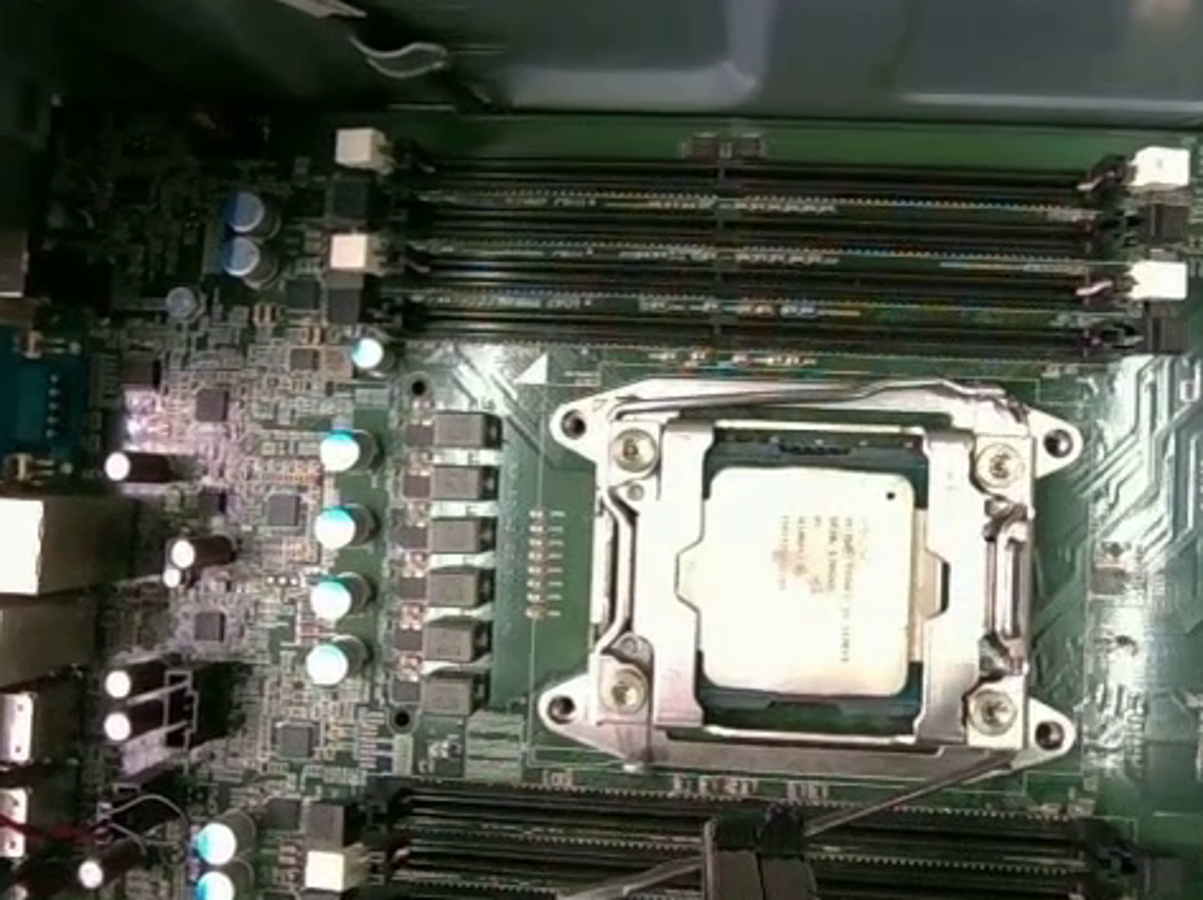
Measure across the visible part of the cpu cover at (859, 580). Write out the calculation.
Actual size: about 8.4 cm
Endpoints: (590, 571), (1032, 586)
Size in the image = sqrt((1032 - 590)^2 + (586 - 571)^2) = 442 px
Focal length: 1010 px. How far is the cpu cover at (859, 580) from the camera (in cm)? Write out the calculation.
Depth = focal length * actual size / size in the image = 1010 * 8.4 / 442 = 19.2 cm
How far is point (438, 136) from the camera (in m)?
0.204
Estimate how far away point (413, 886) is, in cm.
19.3
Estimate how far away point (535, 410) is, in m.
0.201
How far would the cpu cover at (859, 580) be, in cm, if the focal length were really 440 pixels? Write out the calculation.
Depth = focal length * actual size / size in the image = 440 * 8.4 / 442 = 8.4 cm
